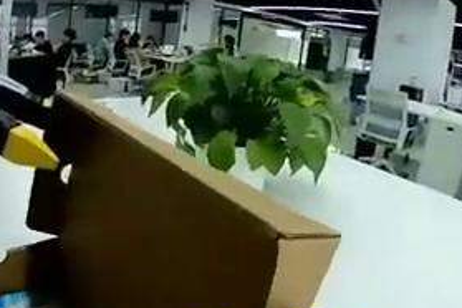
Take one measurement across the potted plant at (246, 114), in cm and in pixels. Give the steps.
Real size ≈ 37.0 cm
Edge pixels: (143, 94), (337, 133)
Size in pixels = √((337 - 143)² + (133 - 94)²) = 198 px
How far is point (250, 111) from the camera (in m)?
0.581
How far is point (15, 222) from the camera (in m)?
0.485
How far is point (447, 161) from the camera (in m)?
2.730
